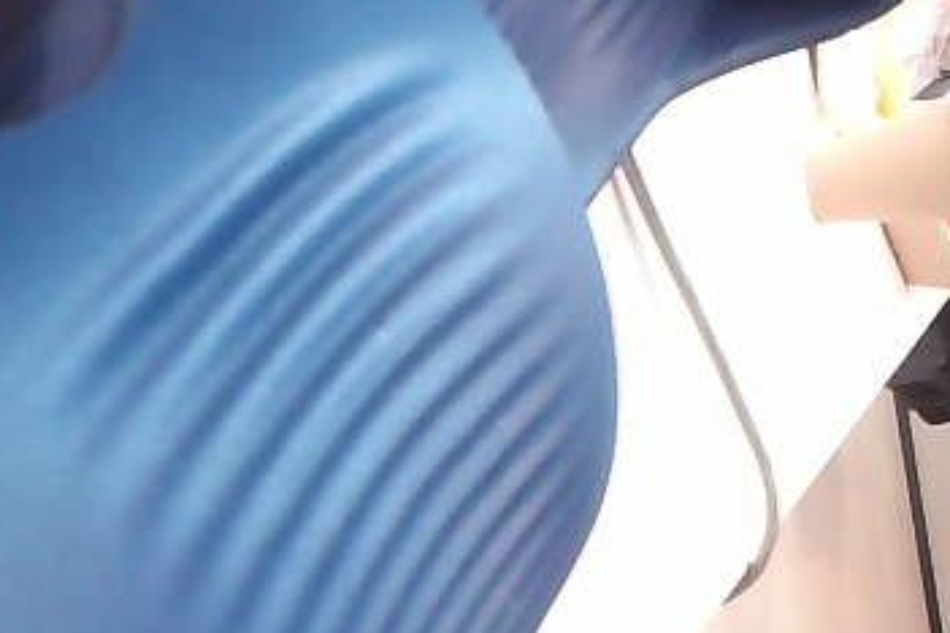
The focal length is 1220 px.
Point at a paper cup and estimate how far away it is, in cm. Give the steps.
Location: (916, 166)
Opposite edges: (888, 119), (902, 218)
Size in the image = sqrt((902 - 888)^2 + (218 - 119)^2) = 100 px
Physical size ≈ 6.2 cm
Depth = focal length * physical size / size in the image = 1220 * 6.2 / 100 = 75.6 cm
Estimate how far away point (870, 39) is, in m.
0.853
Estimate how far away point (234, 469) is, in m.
0.094
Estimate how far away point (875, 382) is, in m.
0.920
